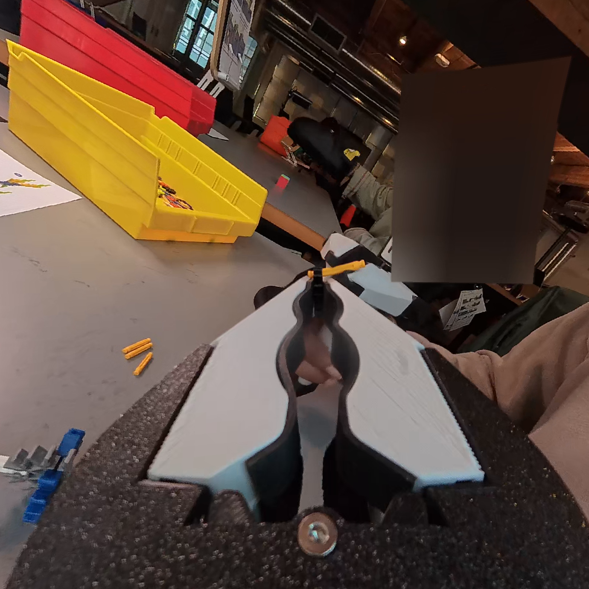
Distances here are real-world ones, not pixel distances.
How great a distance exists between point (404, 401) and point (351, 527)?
3.3 centimetres

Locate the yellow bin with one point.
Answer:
(126, 159)

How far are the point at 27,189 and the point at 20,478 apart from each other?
1.157 feet

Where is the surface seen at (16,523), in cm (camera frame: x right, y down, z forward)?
(-11.9, 10.0, 15.4)

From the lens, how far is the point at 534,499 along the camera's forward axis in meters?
0.06

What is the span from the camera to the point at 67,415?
0.679 feet

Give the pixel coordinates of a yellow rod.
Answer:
(337, 269)

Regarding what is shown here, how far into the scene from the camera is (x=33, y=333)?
0.25m

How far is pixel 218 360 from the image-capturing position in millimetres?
93

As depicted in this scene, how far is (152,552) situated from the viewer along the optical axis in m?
0.05

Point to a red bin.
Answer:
[100, 48]

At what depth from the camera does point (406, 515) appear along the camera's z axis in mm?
54

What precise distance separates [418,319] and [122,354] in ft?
0.71

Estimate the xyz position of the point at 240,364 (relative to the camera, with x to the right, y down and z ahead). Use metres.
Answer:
(-0.013, 0.019, 0.091)

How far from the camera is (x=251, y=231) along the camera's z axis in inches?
22.42

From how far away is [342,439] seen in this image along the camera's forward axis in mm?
72

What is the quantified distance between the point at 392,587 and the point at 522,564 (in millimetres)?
21

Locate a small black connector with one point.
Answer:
(316, 296)
